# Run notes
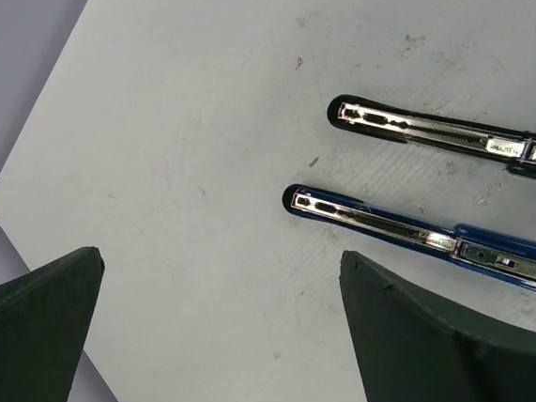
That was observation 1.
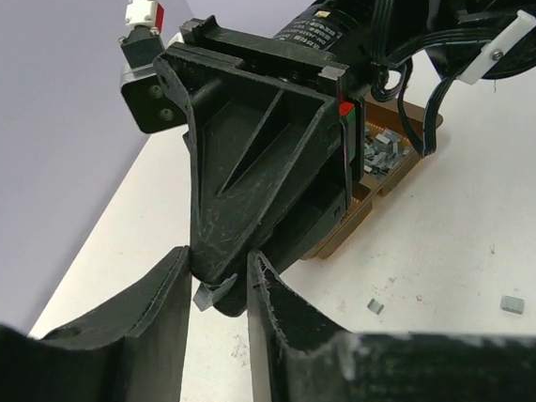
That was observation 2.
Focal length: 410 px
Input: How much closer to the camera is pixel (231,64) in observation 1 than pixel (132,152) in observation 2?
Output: 33.8 cm
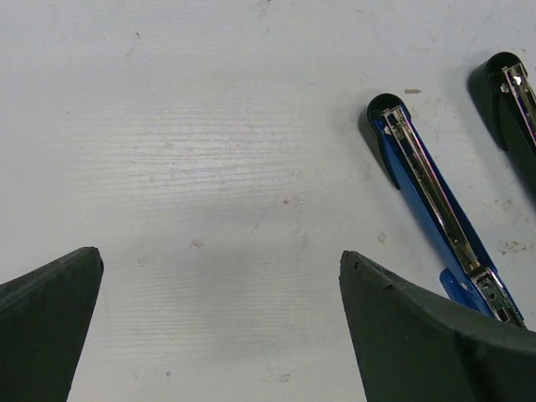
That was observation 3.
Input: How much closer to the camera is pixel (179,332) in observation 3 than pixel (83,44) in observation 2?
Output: 33.6 cm
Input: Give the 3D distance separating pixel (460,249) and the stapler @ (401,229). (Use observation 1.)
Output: 4.4 cm
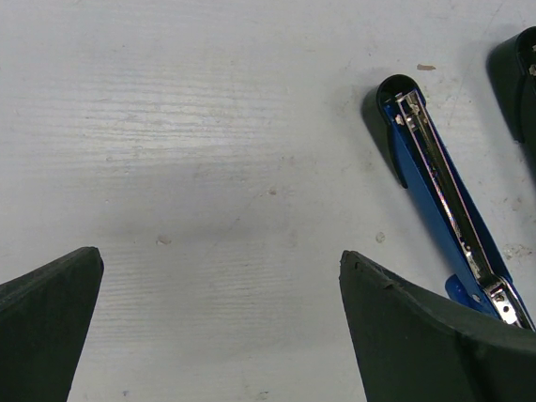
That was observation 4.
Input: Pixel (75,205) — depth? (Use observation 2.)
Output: 65.0 cm
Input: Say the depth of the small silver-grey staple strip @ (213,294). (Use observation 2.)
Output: 14.0 cm
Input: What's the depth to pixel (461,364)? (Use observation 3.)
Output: 7.2 cm
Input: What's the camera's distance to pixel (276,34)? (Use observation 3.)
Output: 29.6 cm
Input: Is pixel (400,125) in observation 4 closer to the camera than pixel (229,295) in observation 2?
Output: no
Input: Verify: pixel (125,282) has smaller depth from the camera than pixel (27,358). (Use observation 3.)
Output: no
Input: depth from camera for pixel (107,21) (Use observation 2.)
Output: 66.1 cm
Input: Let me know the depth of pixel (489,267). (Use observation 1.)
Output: 30.1 cm
